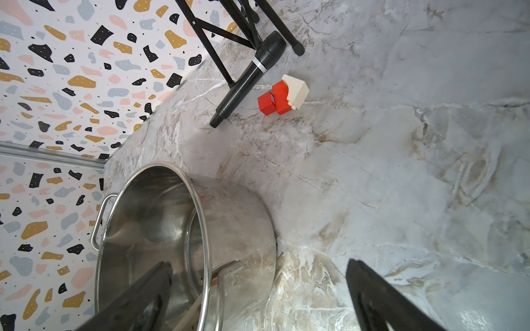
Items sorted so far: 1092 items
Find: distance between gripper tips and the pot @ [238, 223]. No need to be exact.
6 inches

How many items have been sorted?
1092 items

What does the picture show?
A metal pot, a black microphone-like object, small red and white pieces and black legs on a marbled surface, beside a colorful terrazzo-patterned backdrop.

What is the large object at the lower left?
It is a shiny metal pot with a side handle.

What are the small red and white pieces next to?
The black microphone-like object

